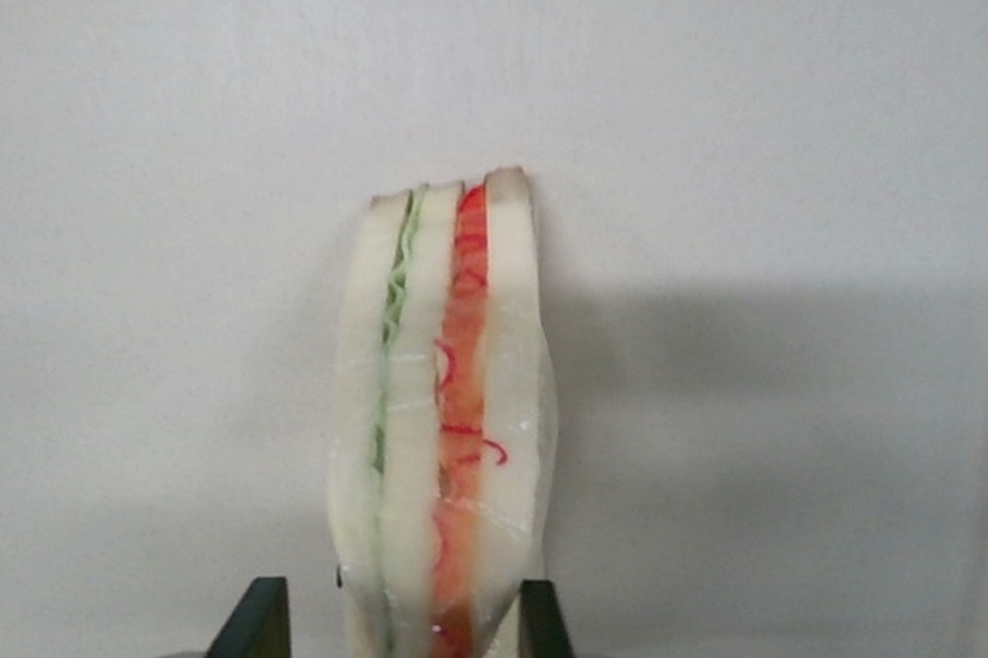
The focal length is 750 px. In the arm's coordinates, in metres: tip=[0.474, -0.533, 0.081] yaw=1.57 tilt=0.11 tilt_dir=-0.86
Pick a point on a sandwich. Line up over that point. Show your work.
Sandwich: pixel (434, 517)
Where the gripper would land: (406, 612)
Gap right in the image ≈ 0.008 m
Gap up in the image ≈ 0.024 m
Image right, in the arm's axes = (cos(yaw), sin(yaw)) = (cos(1.57), sin(1.57)) = (0.001, 1.000)
Image up, in the arm's axes = (-sin(yaw), cos(yaw)) = (-1.000, 0.001)
Move = gap right * image right + gap up * image up = 0.008 * (0.001, 1.000) + 0.024 * (-1.000, 0.001) = (-0.024, 0.008) m
Target = tip + move = (0.474, -0.533) + (-0.024, 0.008) = (0.450, -0.525) m
Distance to move = sqrt((-0.024)^2 + 0.008^2) = 0.025 m
Lined up already (within 0.02 m)? 0.025 >= 0.02, so no
